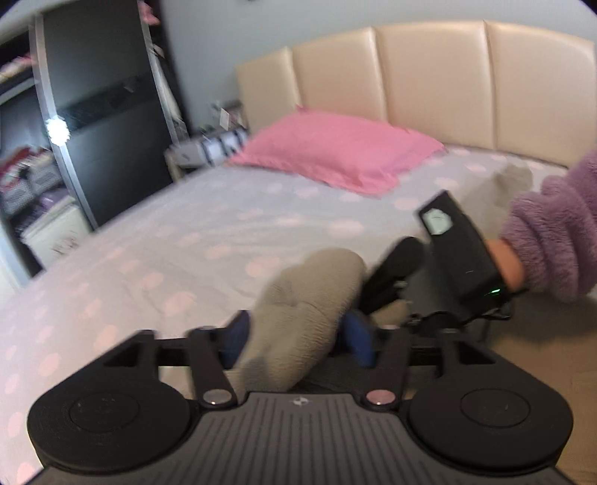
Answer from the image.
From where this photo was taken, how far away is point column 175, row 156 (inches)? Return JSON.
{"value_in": 71.7}
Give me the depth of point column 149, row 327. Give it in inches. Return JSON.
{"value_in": 16.9}
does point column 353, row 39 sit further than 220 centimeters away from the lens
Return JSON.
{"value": false}
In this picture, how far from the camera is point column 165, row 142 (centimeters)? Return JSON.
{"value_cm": 203.3}
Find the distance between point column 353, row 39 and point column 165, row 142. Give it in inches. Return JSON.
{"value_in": 68.6}
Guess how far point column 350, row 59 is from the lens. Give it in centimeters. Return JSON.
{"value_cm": 99.7}
